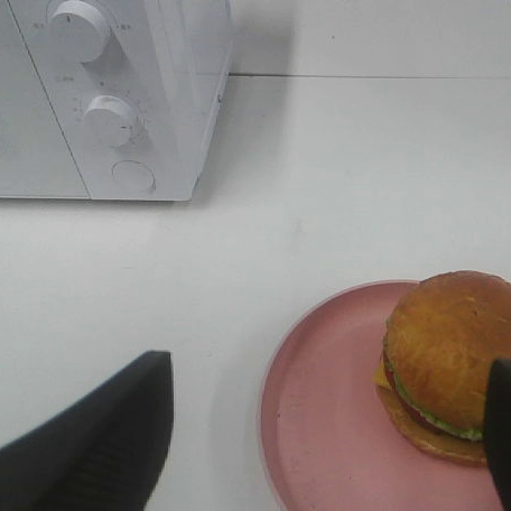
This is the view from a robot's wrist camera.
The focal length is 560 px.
Rotate the picture so its right edge becomes the top. Is the burger now above or below the round button at 131,174?
=> Above
Which edge of the image, right or left, should be trimmed inward to remove the burger while keeping the round button at 131,174?
=> Right
Suppose we store range-from-camera for the burger and the round button at 131,174. Which gets the maximum of the two ranges, the burger or the round button at 131,174?
=> The round button
